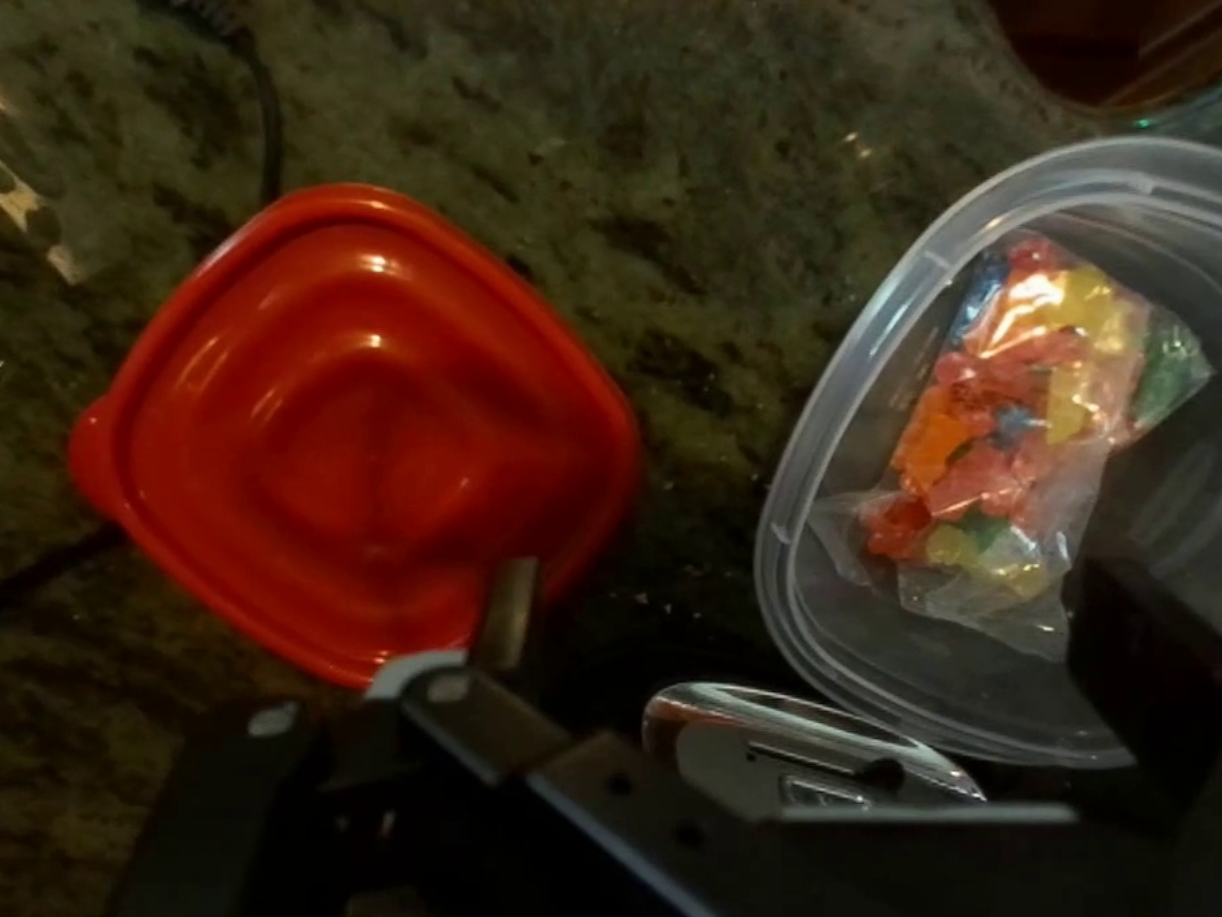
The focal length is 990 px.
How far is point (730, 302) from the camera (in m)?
0.320
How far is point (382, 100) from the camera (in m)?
0.293
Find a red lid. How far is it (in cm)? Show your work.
Position in the image: (361, 418)
Edges: (170, 299), (566, 591)
Apparent size = √((566 − 170)² + (591 − 299)²) = 492 px
Physical size ≈ 15.8 cm
Distance from the camera = focal length × physical size ÷ apparent size = 990 × 15.8 ÷ 492 = 31.8 cm
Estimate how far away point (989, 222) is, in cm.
22.4
